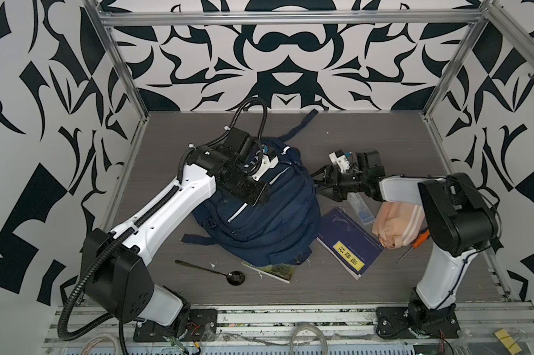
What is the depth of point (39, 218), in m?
0.738
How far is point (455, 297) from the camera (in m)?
0.640
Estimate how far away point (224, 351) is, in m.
0.718
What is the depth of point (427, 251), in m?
0.884
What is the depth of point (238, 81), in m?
1.175
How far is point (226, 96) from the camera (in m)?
1.236
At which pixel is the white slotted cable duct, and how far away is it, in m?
(355, 354), 0.717 m
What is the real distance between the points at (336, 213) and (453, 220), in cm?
45.3
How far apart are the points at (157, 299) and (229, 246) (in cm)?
25.8
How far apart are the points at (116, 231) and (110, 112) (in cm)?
74.1
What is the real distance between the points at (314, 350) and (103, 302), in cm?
52.3
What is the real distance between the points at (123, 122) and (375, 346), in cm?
106.3
